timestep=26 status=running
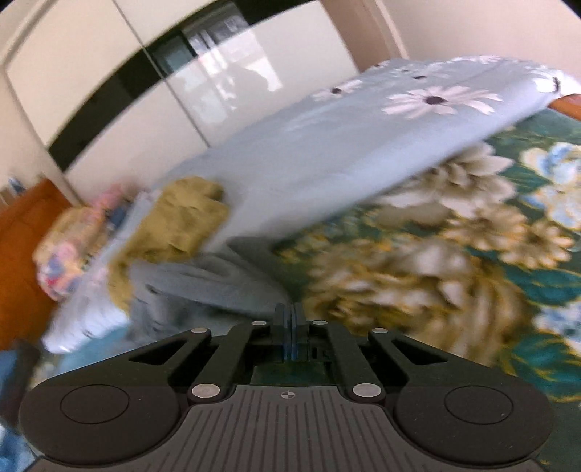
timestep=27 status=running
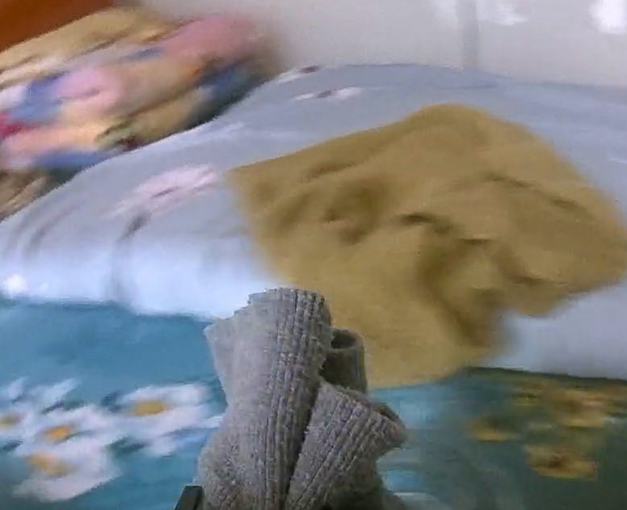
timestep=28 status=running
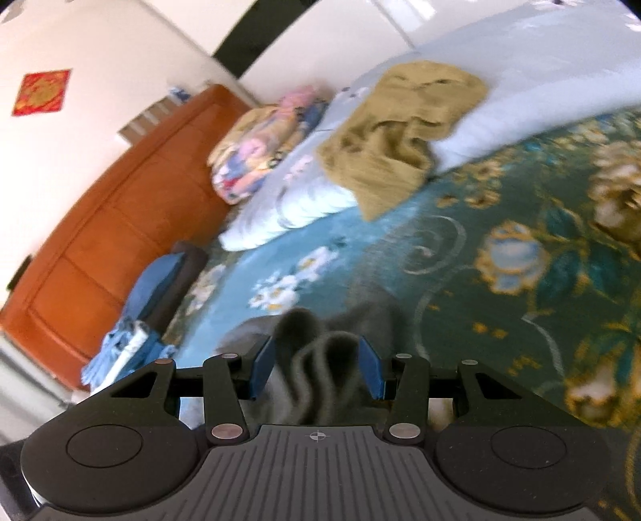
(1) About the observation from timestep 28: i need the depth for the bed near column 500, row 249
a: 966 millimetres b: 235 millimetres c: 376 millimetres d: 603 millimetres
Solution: b: 235 millimetres
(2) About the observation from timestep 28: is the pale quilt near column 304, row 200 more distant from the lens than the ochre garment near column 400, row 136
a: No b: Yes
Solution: b: Yes
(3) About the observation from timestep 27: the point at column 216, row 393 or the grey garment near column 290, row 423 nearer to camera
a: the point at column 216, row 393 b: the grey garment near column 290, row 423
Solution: b: the grey garment near column 290, row 423
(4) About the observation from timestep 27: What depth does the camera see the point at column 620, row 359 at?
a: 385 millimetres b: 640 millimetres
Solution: a: 385 millimetres
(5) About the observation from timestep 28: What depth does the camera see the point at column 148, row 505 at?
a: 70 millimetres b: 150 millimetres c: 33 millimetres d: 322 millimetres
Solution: c: 33 millimetres
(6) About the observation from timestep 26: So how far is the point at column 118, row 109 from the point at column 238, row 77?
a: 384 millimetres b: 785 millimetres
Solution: b: 785 millimetres
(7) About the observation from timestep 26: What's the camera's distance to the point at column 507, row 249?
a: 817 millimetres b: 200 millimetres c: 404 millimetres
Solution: b: 200 millimetres
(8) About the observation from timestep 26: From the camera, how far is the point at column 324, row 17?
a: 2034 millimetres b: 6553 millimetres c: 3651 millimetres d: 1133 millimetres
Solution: d: 1133 millimetres
